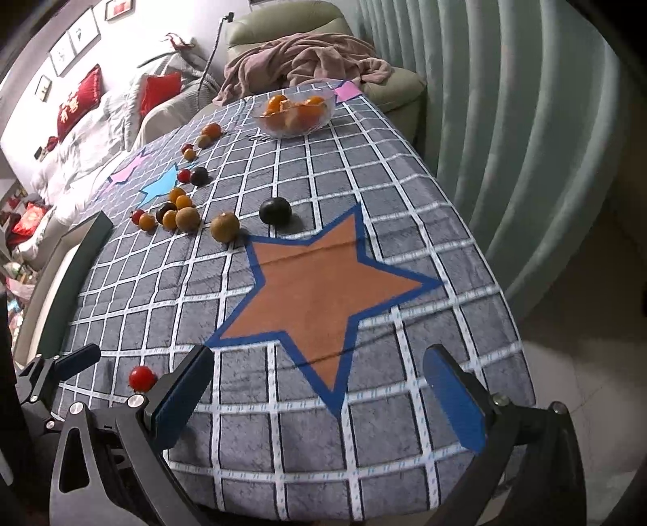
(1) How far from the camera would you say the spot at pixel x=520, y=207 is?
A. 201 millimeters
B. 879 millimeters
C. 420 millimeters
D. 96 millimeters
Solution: C
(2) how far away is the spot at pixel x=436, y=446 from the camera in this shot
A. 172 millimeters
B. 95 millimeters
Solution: B
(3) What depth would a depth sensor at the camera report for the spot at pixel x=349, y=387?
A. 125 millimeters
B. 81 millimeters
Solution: A
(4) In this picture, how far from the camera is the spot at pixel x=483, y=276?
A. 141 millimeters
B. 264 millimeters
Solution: A
